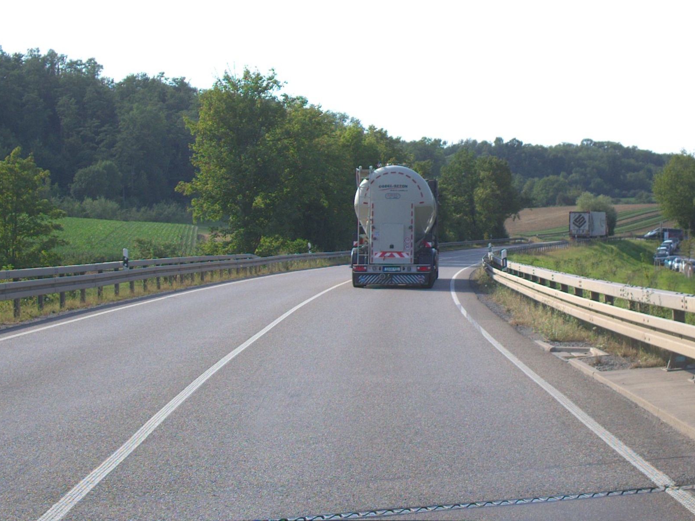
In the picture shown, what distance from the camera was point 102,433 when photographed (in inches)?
467

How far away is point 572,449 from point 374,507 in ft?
9.81

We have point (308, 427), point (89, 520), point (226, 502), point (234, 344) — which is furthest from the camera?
point (234, 344)

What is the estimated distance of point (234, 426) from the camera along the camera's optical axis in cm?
1226

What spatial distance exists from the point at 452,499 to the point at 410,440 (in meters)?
2.65

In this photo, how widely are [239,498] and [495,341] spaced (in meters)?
14.2

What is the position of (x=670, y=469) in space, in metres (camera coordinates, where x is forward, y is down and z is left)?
(10.16, 1.42, -2.20)

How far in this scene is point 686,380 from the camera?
50.2 feet

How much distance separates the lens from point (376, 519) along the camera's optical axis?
8301 millimetres

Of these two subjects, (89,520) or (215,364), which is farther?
(215,364)

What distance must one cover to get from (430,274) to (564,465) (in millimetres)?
34685

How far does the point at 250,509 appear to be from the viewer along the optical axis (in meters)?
8.57

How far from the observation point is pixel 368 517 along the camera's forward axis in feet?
27.4

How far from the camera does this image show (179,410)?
13236mm

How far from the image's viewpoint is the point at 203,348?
67.3 feet

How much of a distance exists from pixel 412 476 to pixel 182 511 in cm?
191

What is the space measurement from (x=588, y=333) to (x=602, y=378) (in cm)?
582

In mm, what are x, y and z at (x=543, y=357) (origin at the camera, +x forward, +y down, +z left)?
(19795, 1283, -2600)

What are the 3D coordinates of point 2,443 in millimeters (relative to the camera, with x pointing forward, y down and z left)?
(11166, 1368, 2588)

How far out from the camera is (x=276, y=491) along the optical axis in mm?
9357

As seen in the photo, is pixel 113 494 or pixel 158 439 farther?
pixel 158 439

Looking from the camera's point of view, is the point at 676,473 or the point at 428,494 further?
the point at 676,473

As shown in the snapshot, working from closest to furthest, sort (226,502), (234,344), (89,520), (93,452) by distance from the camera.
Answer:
(89,520) → (226,502) → (93,452) → (234,344)
